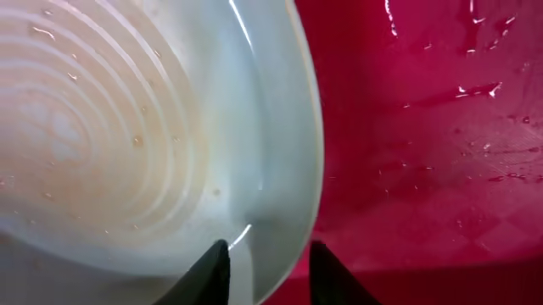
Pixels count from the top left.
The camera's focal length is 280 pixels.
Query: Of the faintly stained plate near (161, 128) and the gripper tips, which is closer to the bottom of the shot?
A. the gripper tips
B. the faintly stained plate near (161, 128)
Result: A
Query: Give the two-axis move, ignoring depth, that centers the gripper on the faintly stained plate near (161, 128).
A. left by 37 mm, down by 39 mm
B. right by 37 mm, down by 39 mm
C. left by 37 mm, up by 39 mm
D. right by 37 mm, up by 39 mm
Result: C
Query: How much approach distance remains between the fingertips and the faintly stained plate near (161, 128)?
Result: 17 mm
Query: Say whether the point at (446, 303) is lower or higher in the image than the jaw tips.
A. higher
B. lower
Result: B
